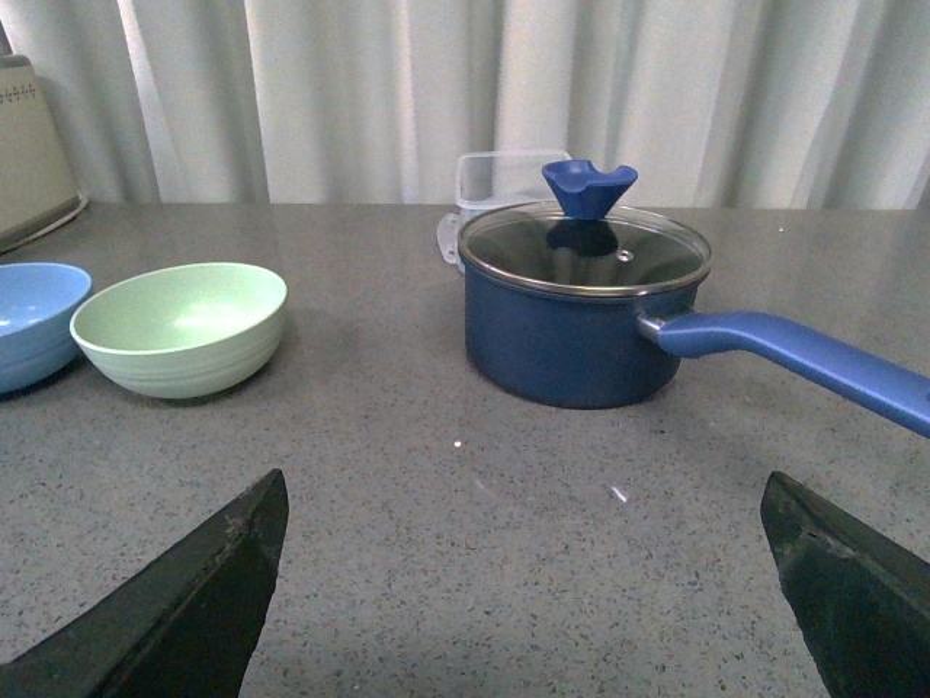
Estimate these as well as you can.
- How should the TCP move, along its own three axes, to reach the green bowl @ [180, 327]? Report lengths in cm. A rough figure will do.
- Left by 23 centimeters; down by 13 centimeters; forward by 32 centimeters
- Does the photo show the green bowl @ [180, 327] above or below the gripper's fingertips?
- Above
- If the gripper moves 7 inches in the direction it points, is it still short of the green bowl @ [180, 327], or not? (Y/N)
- Y
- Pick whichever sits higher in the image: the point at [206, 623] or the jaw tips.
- The jaw tips
